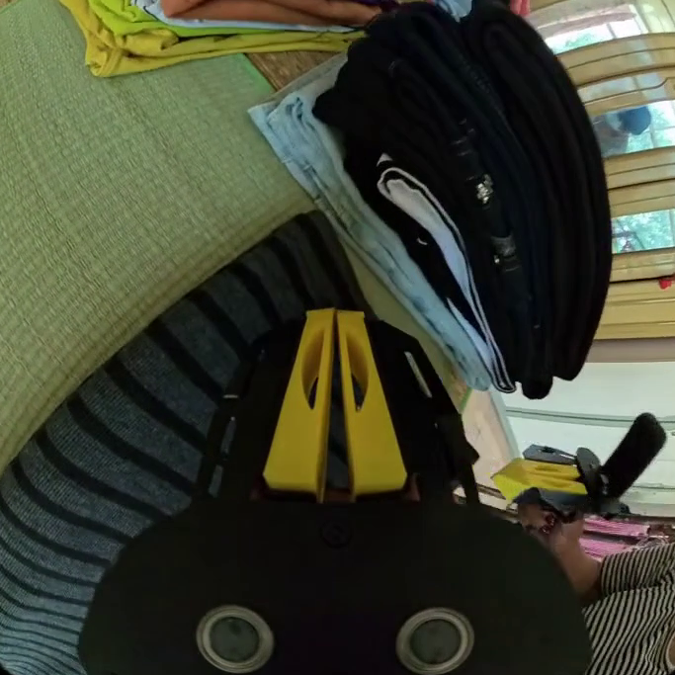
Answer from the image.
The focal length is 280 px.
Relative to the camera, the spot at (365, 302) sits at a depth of 23.7 cm.
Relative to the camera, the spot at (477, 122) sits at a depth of 12.4 cm.
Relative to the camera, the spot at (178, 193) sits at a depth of 15.7 cm.
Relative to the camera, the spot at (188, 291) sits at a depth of 16.4 cm.
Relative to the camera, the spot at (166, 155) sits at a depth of 14.9 cm.
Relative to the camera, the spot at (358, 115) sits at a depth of 14.4 cm.
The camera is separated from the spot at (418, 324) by 30.9 cm.
